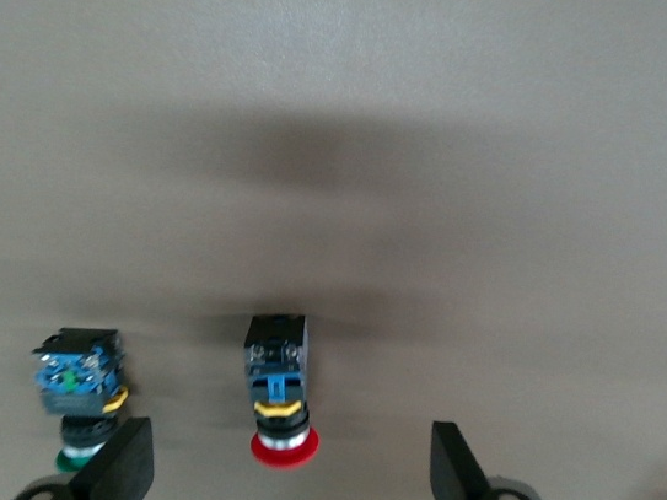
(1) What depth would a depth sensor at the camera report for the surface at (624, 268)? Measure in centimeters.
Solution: 25.4
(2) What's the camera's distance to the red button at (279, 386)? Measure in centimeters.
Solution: 23.9
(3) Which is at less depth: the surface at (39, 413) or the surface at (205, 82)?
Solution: surface at (205, 82)
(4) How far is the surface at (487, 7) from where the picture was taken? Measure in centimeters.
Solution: 21.2
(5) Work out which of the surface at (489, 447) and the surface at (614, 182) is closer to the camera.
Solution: surface at (614, 182)
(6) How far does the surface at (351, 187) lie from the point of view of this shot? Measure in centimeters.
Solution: 23.9
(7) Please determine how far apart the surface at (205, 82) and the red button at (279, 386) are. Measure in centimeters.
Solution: 15.1
